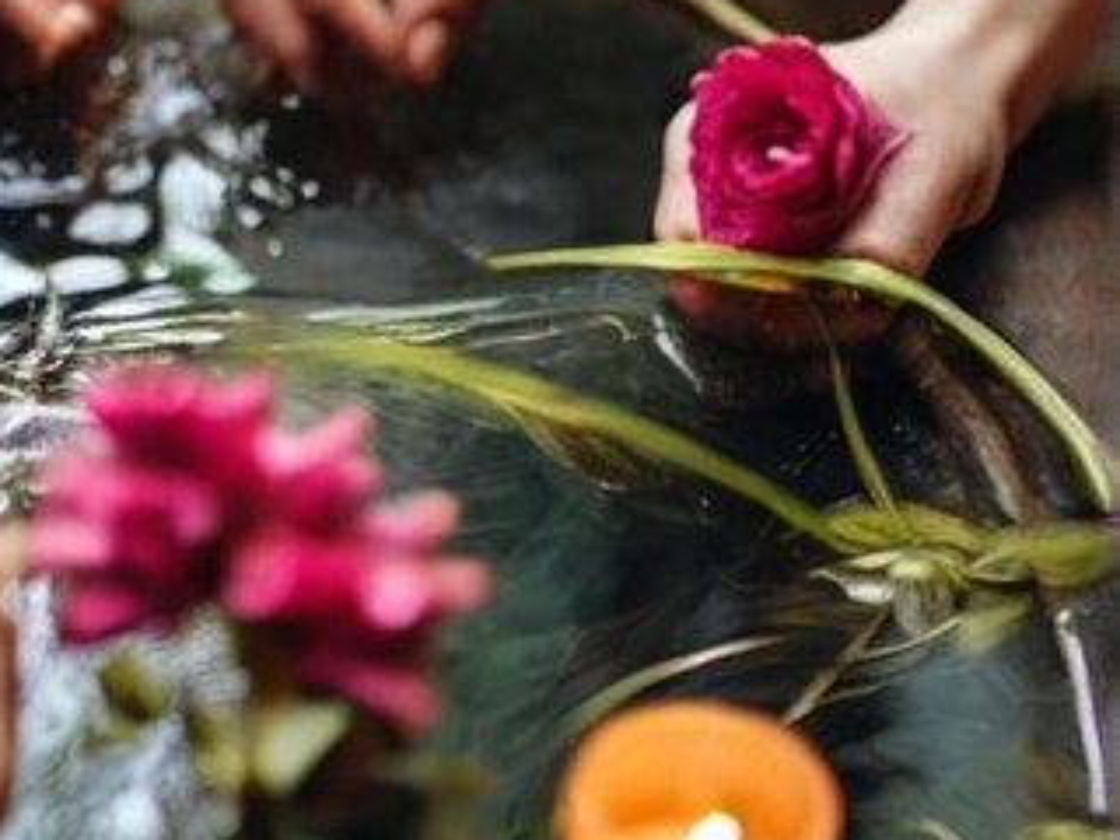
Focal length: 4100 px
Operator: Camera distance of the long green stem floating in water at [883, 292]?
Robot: 99cm.
